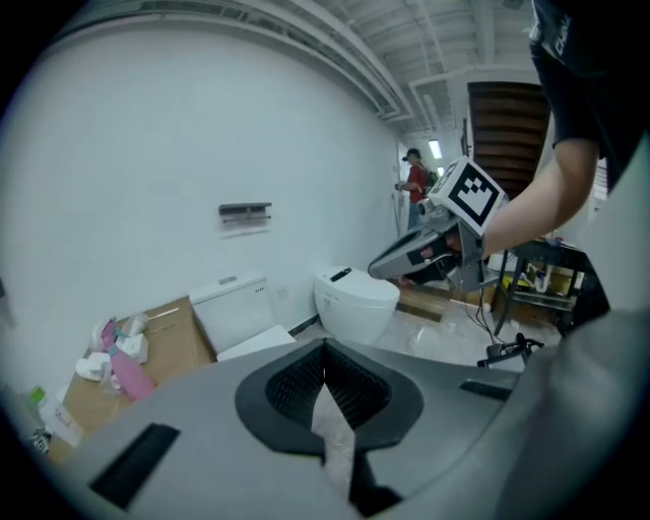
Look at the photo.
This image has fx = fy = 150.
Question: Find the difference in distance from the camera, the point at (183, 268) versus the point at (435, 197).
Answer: Depth difference is 48.7 centimetres.

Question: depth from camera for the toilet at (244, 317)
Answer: Its depth is about 68.2 centimetres.

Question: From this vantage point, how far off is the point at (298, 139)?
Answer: Looks like 100.1 centimetres.

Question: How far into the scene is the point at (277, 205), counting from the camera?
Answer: Close to 99.9 centimetres.

